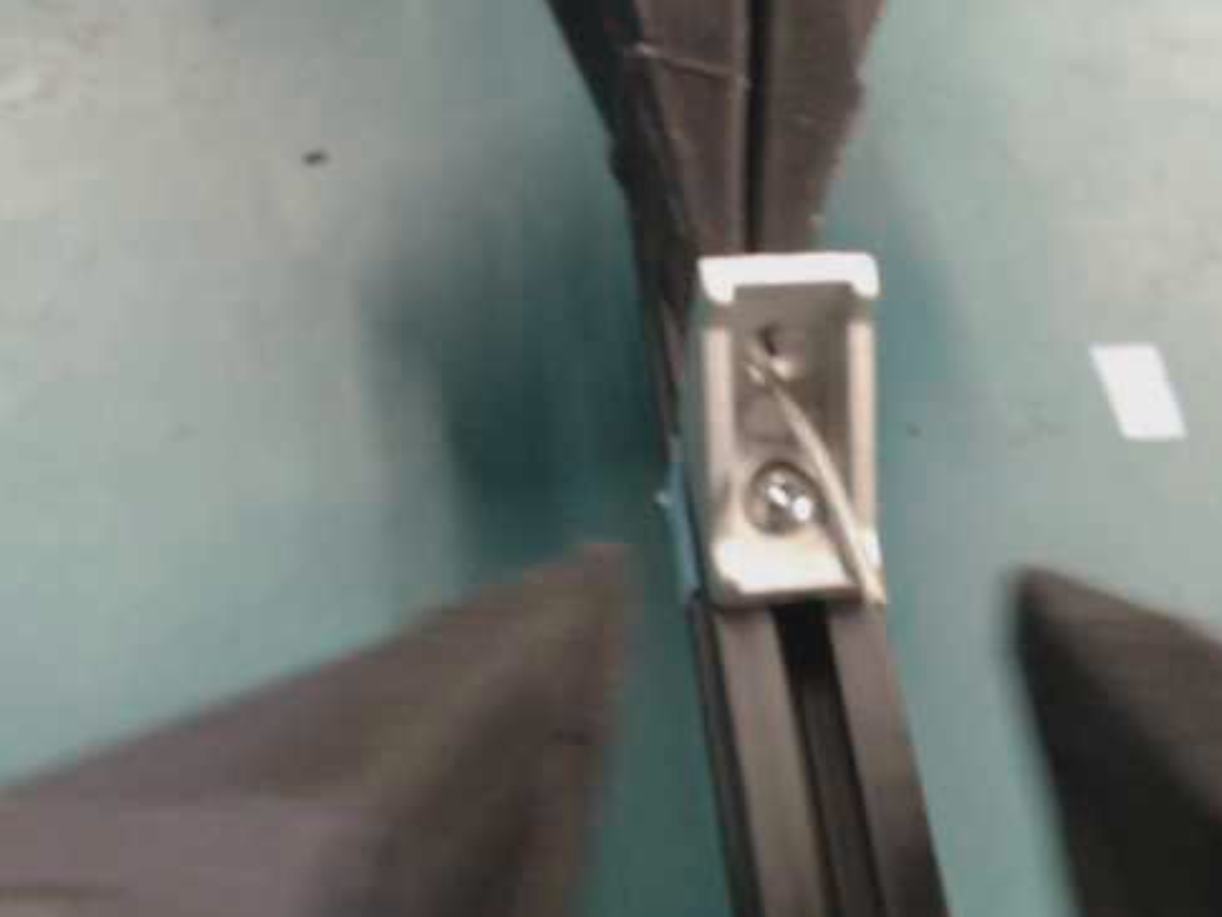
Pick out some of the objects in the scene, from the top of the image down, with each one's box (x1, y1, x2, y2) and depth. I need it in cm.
- silver metal bracket: [682, 253, 884, 606], 18.4 cm
- white paper piece: [1091, 344, 1187, 442], 24.9 cm

